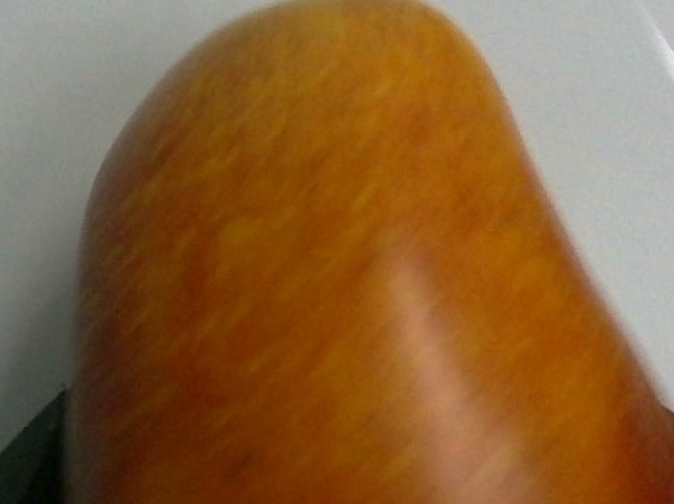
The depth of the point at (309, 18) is eight centimetres.
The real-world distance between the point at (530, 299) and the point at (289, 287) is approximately two centimetres.
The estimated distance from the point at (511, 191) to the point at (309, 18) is three centimetres.
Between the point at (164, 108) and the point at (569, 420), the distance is five centimetres.
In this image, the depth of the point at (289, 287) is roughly six centimetres.
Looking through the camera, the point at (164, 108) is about eight centimetres away.
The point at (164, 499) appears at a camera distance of six centimetres.
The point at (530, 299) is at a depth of seven centimetres.
